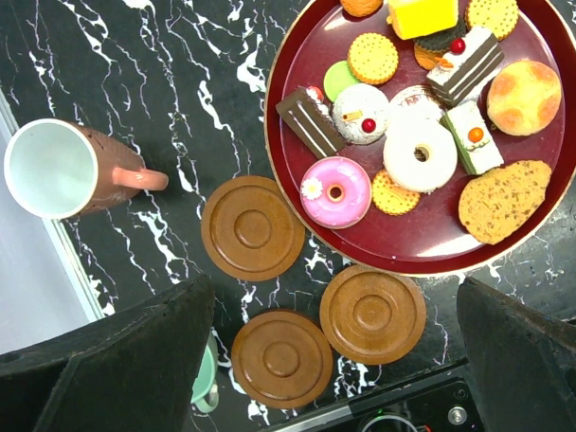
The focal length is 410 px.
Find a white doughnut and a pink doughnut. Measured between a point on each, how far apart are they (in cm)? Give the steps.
White doughnut: pixel (416, 135), depth ≈ 37.4 cm
Pink doughnut: pixel (334, 189), depth ≈ 39.4 cm
Offset in the image plane ≈ 8.8 cm
Depth offset = 39.4 - 37.4 = 2.0 cm
Distance = sqrt(offset in the image plane^2 + depth offset^2) = sqrt(8.8^2 + 2.0^2) = 9.0 cm
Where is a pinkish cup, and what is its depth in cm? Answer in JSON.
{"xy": [75, 172], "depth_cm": 37.1}
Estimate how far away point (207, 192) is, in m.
0.431
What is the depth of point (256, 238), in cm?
42.5
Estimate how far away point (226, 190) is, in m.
0.417
